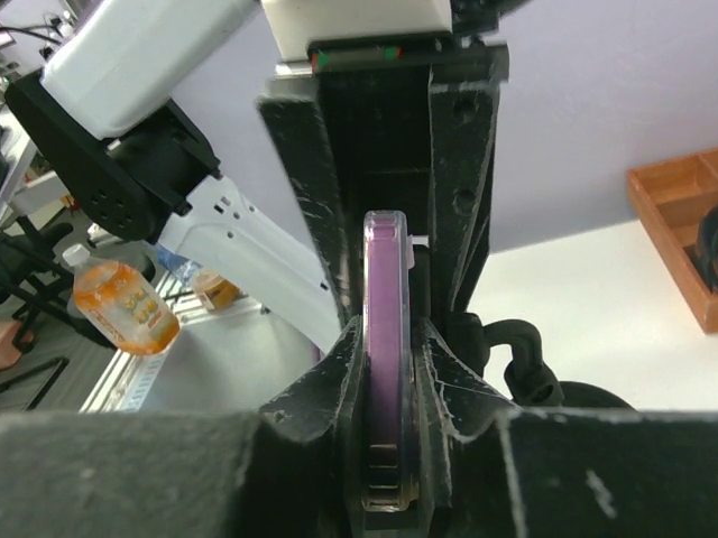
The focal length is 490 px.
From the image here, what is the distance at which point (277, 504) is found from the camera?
0.151 ft

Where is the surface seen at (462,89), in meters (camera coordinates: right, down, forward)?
(0.032, -0.056, 0.148)

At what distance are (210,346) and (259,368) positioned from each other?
0.122 m

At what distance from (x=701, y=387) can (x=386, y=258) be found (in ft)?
1.499

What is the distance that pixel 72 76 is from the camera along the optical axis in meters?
0.307

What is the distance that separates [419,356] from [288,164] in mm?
94

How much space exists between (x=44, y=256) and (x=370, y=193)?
2803mm

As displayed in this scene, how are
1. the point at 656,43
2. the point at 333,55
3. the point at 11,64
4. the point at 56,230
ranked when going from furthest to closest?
1. the point at 11,64
2. the point at 56,230
3. the point at 656,43
4. the point at 333,55

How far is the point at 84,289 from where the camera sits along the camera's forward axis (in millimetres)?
730

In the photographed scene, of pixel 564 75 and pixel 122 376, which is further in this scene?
pixel 122 376

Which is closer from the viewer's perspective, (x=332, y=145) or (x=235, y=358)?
(x=332, y=145)

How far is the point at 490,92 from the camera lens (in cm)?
14.7

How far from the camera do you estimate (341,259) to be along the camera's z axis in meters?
0.188

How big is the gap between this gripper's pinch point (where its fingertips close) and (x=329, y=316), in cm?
25.2

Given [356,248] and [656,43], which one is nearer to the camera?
[356,248]

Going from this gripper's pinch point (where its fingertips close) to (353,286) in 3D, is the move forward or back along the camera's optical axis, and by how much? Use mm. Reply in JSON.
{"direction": "forward", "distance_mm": 44}

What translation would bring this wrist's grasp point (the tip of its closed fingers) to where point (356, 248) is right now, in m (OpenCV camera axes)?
(-0.011, -0.025, 0.041)

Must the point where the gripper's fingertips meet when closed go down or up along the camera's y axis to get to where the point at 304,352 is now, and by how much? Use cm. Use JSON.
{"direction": "down", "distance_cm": 9.8}

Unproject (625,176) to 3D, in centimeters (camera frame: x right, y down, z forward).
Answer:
(37.1, -12.9, 64.5)

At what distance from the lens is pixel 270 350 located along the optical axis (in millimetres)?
707

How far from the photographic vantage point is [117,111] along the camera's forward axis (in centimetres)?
31.7

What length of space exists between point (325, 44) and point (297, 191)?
0.166 ft

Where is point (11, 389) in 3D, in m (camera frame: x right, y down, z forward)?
(-1.668, 0.582, 2.460)

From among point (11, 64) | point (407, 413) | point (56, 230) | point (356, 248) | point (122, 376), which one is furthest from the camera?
point (11, 64)

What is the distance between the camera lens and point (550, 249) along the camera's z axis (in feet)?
2.123

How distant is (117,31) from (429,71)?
8.39 inches

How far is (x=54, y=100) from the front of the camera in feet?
1.054
